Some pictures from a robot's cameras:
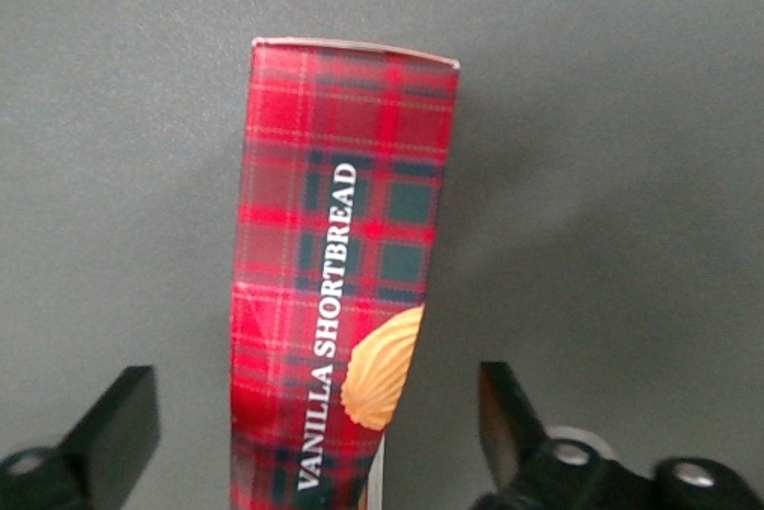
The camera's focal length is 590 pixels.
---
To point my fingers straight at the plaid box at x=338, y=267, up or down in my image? up
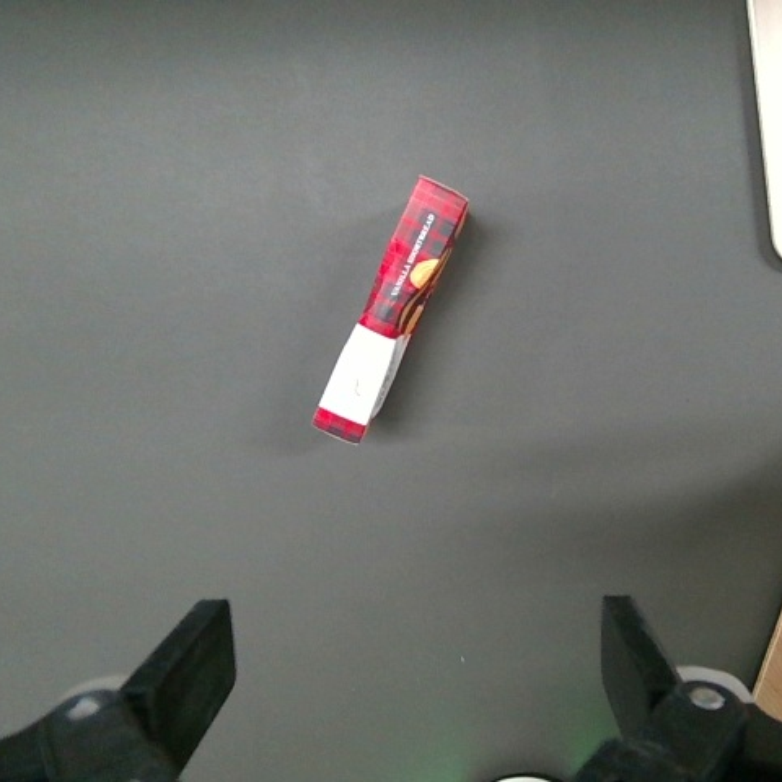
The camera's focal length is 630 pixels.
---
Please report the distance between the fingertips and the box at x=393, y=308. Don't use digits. thirty-four centimetres
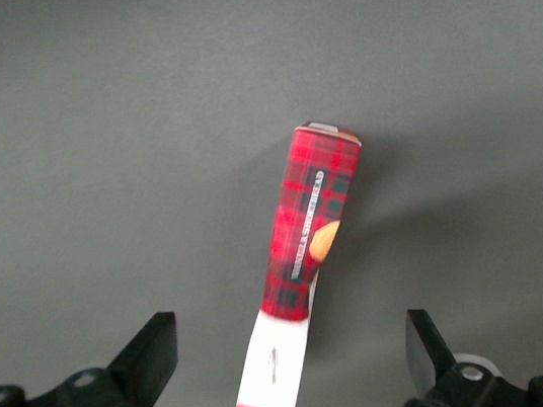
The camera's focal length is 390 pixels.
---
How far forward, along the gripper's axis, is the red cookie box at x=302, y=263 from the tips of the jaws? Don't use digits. eight centimetres
